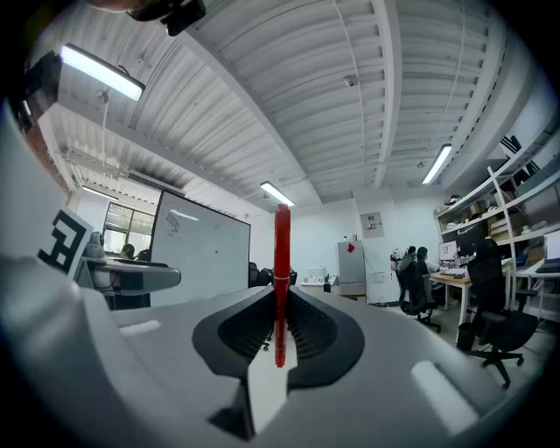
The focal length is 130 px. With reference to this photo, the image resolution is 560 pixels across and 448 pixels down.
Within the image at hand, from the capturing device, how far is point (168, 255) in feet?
2.495

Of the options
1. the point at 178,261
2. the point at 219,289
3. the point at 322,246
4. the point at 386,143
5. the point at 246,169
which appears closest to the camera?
the point at 178,261

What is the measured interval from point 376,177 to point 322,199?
1.510 meters

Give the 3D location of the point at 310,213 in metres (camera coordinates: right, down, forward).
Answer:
(0.795, -0.261, 3.641)

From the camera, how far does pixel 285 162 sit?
2247mm

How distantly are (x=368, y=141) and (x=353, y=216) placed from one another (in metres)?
1.854

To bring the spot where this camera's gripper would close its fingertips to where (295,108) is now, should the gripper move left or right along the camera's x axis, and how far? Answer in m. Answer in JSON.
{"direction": "right", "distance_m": 0.168}

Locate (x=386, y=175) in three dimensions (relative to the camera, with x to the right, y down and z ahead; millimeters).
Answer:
(2332, -1069, 2407)

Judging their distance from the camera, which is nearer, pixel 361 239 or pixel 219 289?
pixel 219 289

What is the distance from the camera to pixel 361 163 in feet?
6.993

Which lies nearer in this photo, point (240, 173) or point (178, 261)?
point (178, 261)

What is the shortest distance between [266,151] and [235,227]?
1.338m

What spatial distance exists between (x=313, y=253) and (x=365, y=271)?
132.0 cm

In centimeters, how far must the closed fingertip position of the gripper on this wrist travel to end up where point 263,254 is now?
411.7

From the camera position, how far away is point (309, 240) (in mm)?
3484

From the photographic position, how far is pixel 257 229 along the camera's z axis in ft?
14.543

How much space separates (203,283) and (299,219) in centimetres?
307.1

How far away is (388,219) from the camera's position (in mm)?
2473

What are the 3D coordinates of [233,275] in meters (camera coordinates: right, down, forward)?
(-0.545, 0.584, 1.381)

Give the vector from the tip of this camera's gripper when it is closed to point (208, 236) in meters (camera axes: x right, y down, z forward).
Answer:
(-0.676, 0.073, 1.036)

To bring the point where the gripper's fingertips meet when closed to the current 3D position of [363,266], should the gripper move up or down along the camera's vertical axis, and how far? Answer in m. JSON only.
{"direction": "down", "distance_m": 0.796}

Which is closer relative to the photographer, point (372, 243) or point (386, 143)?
point (386, 143)

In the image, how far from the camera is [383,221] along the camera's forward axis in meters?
2.522

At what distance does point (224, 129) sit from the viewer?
1.512 m

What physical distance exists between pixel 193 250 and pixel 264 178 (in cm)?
213.6

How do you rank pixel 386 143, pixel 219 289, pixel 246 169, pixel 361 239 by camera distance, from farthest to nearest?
pixel 361 239, pixel 246 169, pixel 386 143, pixel 219 289

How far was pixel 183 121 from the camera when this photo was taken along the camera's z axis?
124.9cm
